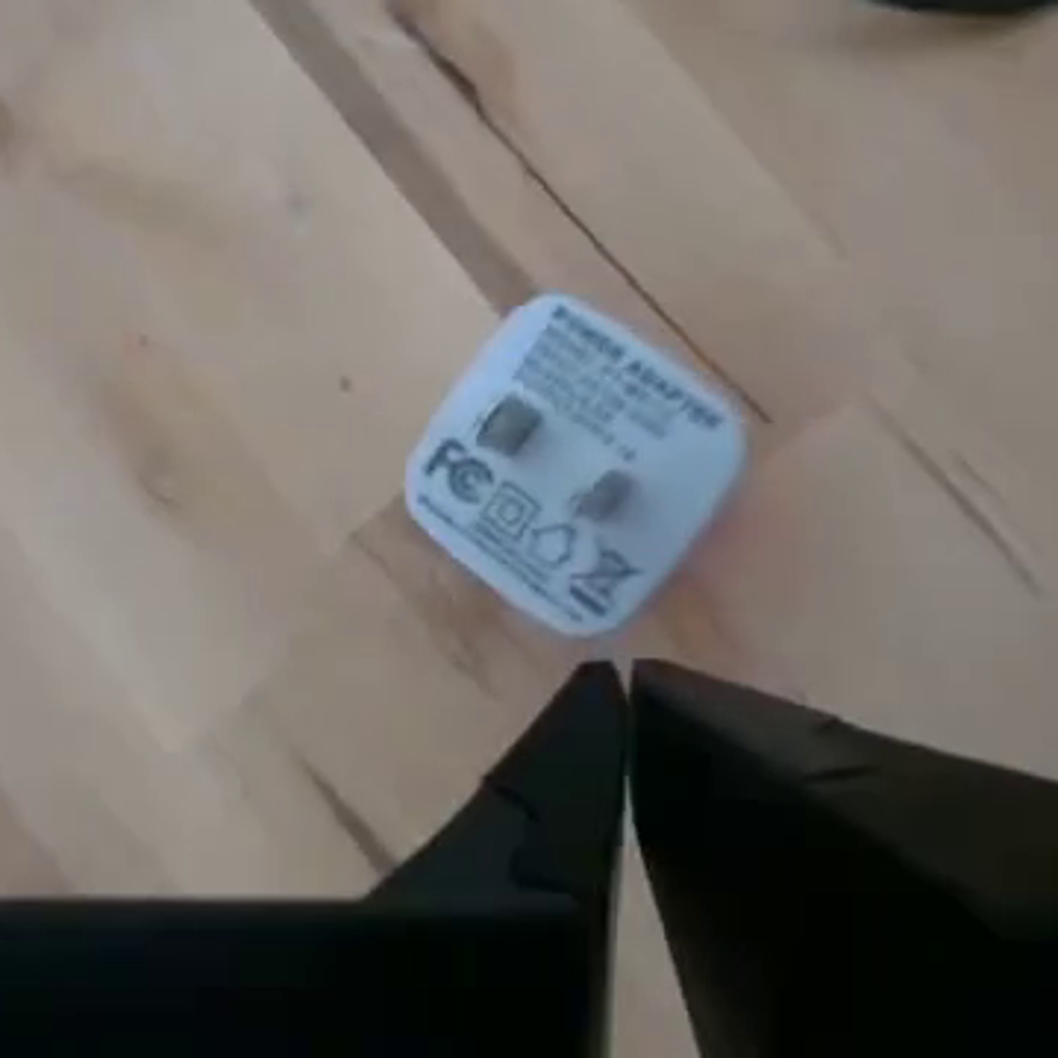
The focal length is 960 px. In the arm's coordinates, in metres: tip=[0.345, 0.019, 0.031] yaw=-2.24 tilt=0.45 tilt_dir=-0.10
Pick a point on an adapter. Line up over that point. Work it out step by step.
Adapter: at (580, 501)
Where the gripper would land: (656, 663)
Offset right in the picture ~ -0.012 m
Offset up in the picture ~ 0.025 m
Picture right, in the arm's axes = (cos(yaw), sin(yaw)) = (cos(-2.24), sin(-2.24)) = (-0.620, -0.784)
Picture up, in the arm's axes = (-sin(yaw), cos(yaw)) = (0.784, -0.620)
Move = offset right * picture right + offset up * picture up = -0.012 * (-0.620, -0.784) + 0.025 * (0.784, -0.620) = (0.027, -0.006) m
Goal = tip + move = (0.345, 0.019) + (0.027, -0.006) = (0.372, 0.013) m
Length of the move = sqrt(0.027**2 + (-0.006)**2) = 0.028 m
Lined up before the move (within 0.02 m)? 0.028 >= 0.02, so no
